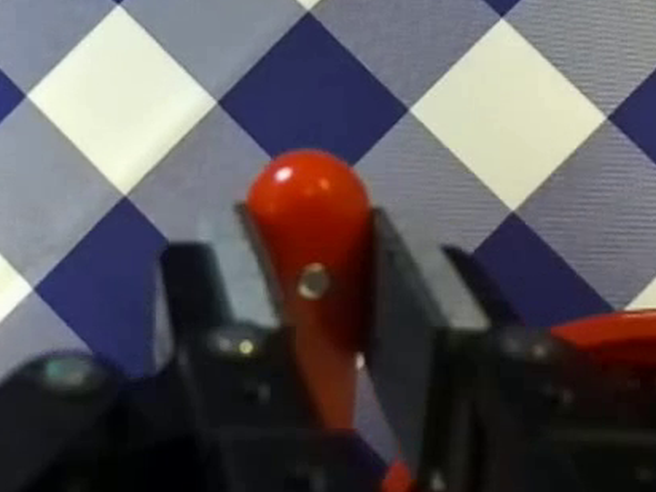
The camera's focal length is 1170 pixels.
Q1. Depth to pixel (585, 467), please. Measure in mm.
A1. 108 millimetres

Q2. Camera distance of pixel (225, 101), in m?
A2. 0.365 metres

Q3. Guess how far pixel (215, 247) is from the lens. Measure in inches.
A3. 6.2 inches

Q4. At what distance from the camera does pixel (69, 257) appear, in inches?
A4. 14.0 inches

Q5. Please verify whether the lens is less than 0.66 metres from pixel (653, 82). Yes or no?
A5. yes

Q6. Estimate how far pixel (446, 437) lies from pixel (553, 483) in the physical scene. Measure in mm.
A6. 37 millimetres

